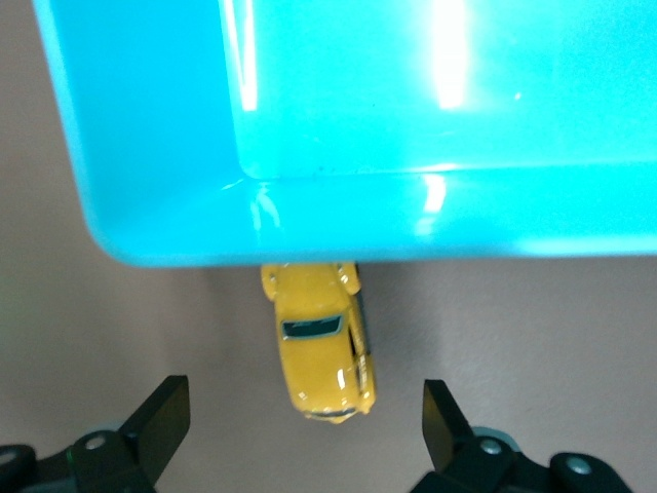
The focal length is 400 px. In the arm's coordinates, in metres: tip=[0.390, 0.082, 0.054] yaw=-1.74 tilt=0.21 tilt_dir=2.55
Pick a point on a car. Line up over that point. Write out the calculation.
Car: pixel (319, 348)
Where the gripper would land: (315, 364)
Gap right in the image ≈ 0.003 m
Gap up in the image ≈ 0.009 m
Image right, in the arm's axes = (cos(yaw), sin(yaw)) = (cos(-1.74), sin(-1.74)) = (-0.168, -0.986)
Image up, in the arm's axes = (-sin(yaw), cos(yaw)) = (0.986, -0.168)
Move = gap right * image right + gap up * image up = 0.003 * (-0.168, -0.986) + 0.009 * (0.986, -0.168) = (0.008, -0.004) m
Goal = tip + move = (0.390, 0.082) + (0.008, -0.004) = (0.398, 0.078) m
Length of the move = sqrt(0.008^2 + (-0.004)^2) = 0.009 m
Lined up before the move (within 0.02 m)? 0.009 < 0.02, so yes
